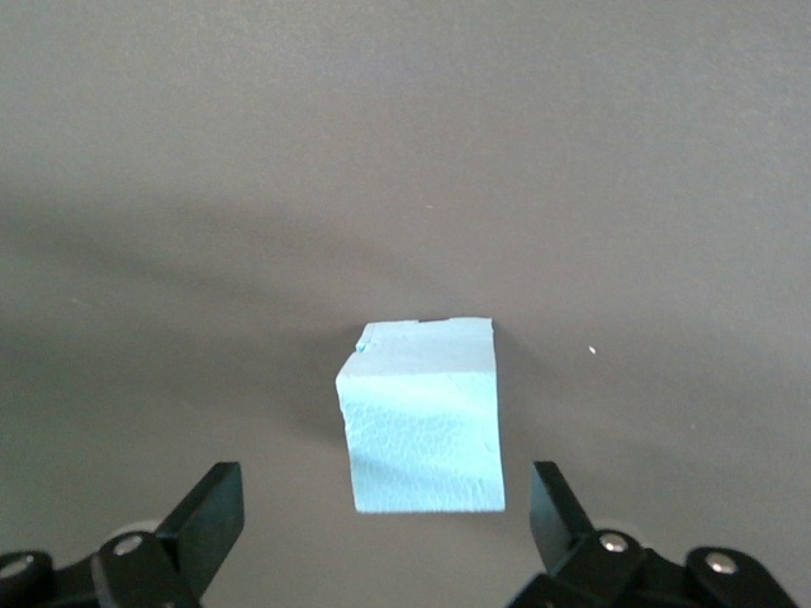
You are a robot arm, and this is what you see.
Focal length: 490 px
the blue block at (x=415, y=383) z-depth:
17.9 centimetres.
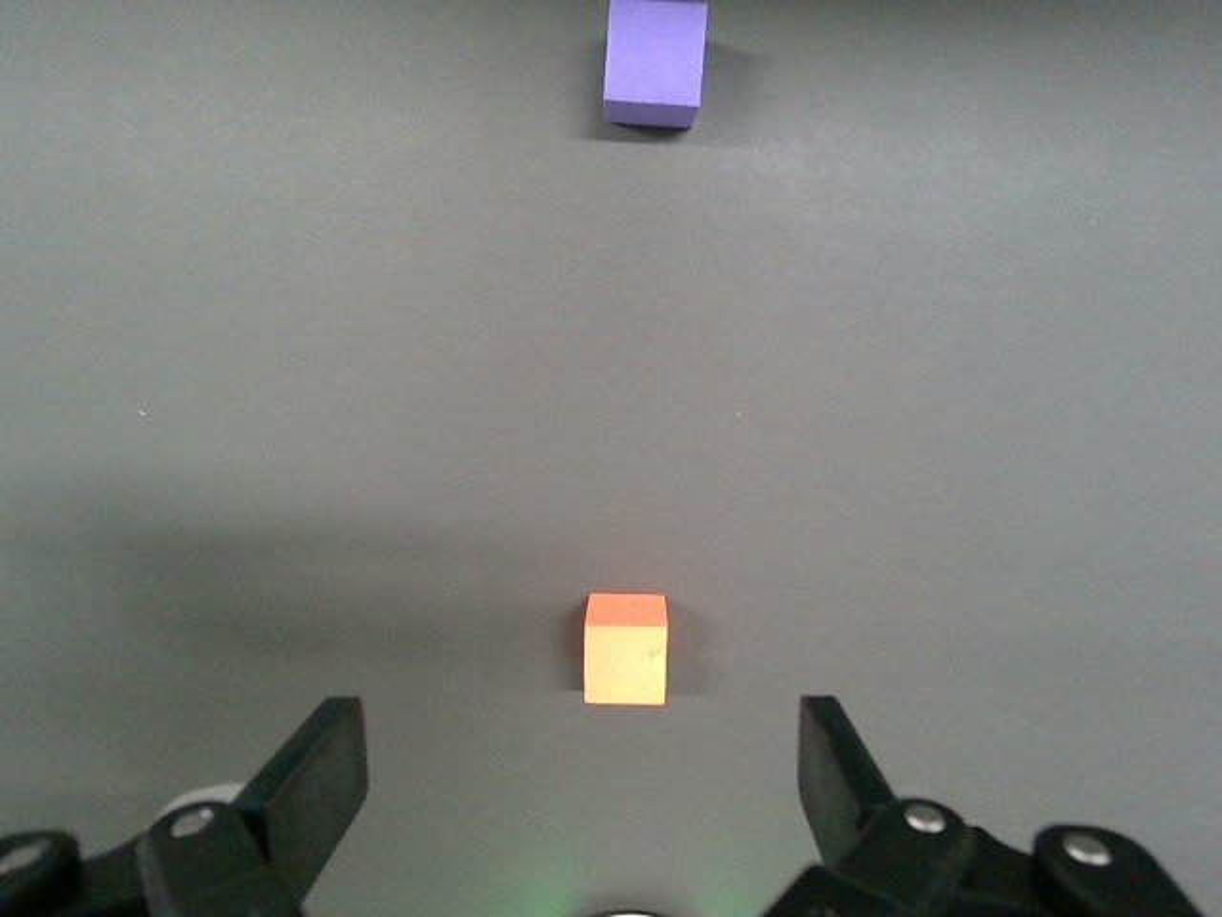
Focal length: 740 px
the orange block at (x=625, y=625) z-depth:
54.0 centimetres.
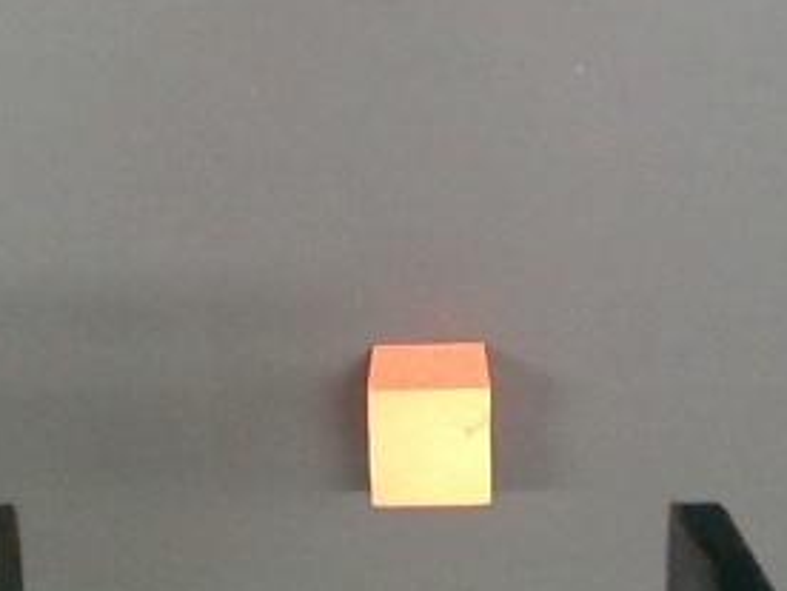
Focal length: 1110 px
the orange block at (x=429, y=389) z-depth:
54.2 centimetres.
